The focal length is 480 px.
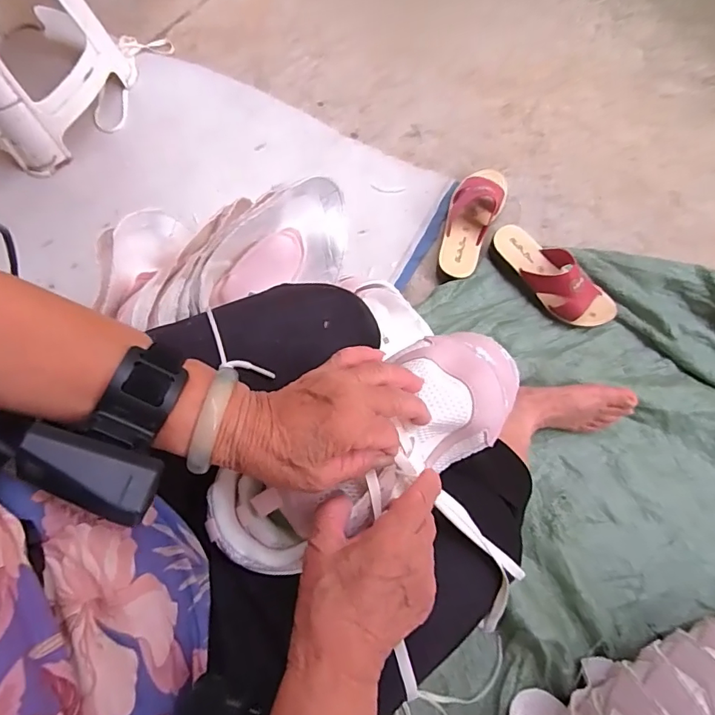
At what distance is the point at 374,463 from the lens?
321 mm

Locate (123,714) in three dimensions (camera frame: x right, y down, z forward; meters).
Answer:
(-0.120, 0.184, 0.248)

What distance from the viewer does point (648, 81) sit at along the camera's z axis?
37.79 inches

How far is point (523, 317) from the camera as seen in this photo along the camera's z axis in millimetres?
798

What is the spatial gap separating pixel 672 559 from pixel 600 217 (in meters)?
0.563

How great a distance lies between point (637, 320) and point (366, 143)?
560 mm

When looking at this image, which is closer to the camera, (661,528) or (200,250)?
(200,250)

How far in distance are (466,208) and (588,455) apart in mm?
448

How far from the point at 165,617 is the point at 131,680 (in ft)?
0.129

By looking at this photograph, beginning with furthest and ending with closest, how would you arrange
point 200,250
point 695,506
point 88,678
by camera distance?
point 695,506 > point 200,250 > point 88,678

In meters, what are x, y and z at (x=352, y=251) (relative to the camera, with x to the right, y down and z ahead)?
(-0.009, -0.183, 0.831)

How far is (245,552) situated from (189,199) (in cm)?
71.7

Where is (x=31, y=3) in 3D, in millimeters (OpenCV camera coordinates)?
(-619, -672, 886)

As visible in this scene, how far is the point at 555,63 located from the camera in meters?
0.963

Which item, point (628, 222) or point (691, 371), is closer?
point (691, 371)

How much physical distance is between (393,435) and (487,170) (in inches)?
27.52

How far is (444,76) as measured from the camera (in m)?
0.932

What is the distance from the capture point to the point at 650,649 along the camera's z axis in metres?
0.616

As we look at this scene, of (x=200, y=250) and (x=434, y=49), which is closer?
(x=200, y=250)

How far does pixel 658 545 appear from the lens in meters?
0.716

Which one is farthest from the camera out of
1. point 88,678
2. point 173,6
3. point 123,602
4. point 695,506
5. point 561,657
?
point 173,6

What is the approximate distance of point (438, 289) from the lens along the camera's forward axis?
0.788 m

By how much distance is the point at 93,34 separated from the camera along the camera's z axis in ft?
2.600
